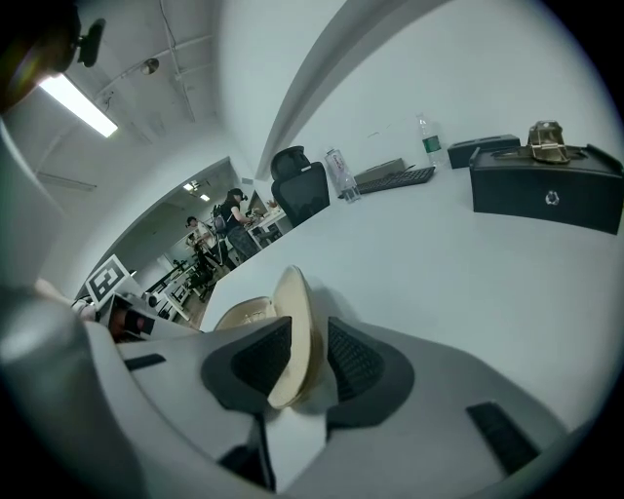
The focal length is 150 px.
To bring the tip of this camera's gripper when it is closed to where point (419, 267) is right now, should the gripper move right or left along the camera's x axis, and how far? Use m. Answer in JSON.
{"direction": "right", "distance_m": 0.143}

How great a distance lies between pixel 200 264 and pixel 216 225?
258.9 cm

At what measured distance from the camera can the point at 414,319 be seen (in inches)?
4.43

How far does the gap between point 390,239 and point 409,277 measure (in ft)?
0.330

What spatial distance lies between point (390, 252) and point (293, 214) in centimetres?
79.2

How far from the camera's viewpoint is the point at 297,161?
35.14 inches

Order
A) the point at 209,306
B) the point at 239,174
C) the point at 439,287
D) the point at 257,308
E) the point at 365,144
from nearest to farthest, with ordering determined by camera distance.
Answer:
the point at 439,287, the point at 257,308, the point at 209,306, the point at 365,144, the point at 239,174

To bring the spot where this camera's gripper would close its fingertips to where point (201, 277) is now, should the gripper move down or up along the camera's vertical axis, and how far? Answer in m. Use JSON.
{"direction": "down", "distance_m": 0.736}

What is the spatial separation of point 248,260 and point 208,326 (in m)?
0.343

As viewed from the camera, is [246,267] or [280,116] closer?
[246,267]

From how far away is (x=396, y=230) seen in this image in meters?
0.253

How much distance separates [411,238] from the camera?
21.1 cm

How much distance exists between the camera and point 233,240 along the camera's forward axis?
200.2 cm

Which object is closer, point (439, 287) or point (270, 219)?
point (439, 287)

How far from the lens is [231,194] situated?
80.45 inches

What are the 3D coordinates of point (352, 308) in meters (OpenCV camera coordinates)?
(0.050, 0.074, 0.164)

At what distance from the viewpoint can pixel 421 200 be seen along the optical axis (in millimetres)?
296

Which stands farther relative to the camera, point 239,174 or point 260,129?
point 239,174

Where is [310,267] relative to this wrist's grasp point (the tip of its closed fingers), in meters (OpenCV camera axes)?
(0.008, -0.009, 0.194)

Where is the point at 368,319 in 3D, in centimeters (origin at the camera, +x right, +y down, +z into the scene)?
(6.1, 7.7, 14.1)

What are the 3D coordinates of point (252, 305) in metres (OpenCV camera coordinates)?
(-0.087, 0.089, 0.205)

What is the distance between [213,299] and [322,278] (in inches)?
15.57

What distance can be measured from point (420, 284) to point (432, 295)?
21mm

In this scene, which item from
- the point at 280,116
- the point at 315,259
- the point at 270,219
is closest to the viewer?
the point at 315,259

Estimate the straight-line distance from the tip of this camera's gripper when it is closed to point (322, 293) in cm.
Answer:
11.2

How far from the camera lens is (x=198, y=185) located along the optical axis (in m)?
3.689

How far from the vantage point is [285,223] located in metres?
2.734
